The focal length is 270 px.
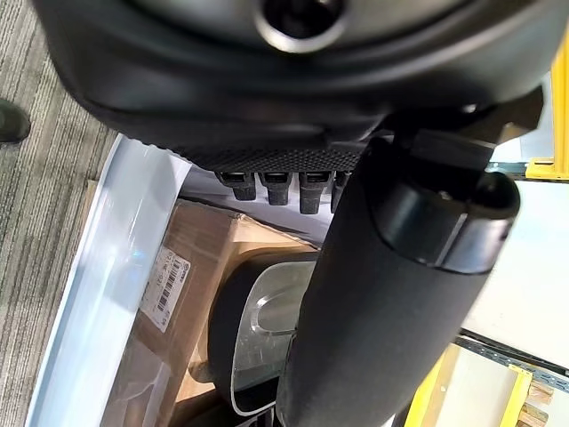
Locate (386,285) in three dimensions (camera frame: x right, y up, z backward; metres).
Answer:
(0.021, -0.014, -0.062)

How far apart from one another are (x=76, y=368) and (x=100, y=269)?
0.196 feet

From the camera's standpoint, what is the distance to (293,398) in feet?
0.293

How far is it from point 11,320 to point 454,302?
840 millimetres

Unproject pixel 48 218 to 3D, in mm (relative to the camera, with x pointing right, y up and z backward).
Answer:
(-543, 12, -583)

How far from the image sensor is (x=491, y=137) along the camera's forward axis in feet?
0.167

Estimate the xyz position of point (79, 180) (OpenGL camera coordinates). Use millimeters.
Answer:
(-497, 100, -612)

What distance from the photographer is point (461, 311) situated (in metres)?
0.065

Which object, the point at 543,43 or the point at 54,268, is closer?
the point at 543,43

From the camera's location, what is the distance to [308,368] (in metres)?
0.082

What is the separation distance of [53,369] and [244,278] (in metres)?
0.140

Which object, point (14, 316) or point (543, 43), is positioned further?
point (14, 316)

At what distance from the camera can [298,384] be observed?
87 millimetres

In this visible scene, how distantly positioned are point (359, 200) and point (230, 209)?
25.9cm

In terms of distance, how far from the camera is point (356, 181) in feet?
0.212

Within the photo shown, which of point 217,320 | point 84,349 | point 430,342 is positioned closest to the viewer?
point 430,342

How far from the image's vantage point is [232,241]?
0.270 metres

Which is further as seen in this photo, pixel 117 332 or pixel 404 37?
pixel 117 332

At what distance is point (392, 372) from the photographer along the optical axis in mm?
74

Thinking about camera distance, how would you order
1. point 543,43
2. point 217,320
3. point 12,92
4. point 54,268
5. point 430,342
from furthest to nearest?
1. point 54,268
2. point 12,92
3. point 217,320
4. point 430,342
5. point 543,43

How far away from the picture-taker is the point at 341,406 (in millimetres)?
83

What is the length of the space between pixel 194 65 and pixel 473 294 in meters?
0.075

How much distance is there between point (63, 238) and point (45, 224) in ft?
0.148
